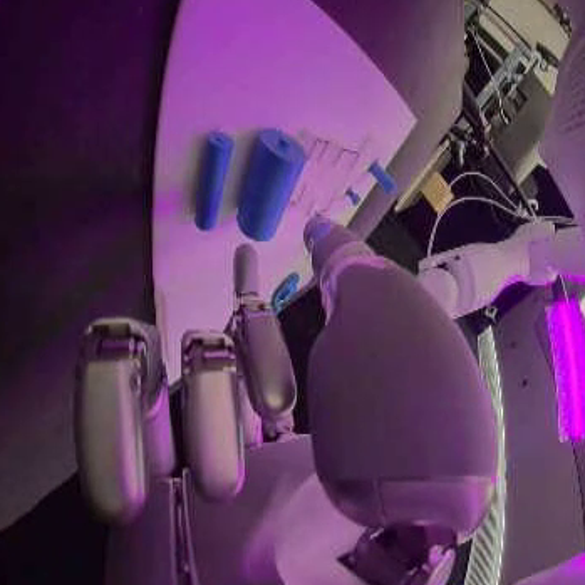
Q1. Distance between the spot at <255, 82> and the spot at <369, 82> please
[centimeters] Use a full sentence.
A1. Going straight from the spot at <255, 82> to the spot at <369, 82> covers 12.4cm.

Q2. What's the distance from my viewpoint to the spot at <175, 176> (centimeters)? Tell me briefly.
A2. The camera is separated from the spot at <175, 176> by 11.0cm.

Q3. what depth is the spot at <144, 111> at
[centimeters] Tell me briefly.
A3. The spot at <144, 111> lies at roughly 7.7cm from the camera.

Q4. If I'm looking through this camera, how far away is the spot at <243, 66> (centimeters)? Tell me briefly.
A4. Measured from the camera, the spot at <243, 66> is 9.2cm away.

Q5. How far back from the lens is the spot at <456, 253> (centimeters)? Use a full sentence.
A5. Relative to the camera, the spot at <456, 253> sits at a depth of 37.1cm.

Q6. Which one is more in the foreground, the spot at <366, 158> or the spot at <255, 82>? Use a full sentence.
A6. Comparing the spot at <366, 158> with the spot at <255, 82>, the nearer to the camera is the spot at <255, 82>.

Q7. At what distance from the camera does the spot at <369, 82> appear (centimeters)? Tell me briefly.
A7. The spot at <369, 82> is at a depth of 16.5cm.

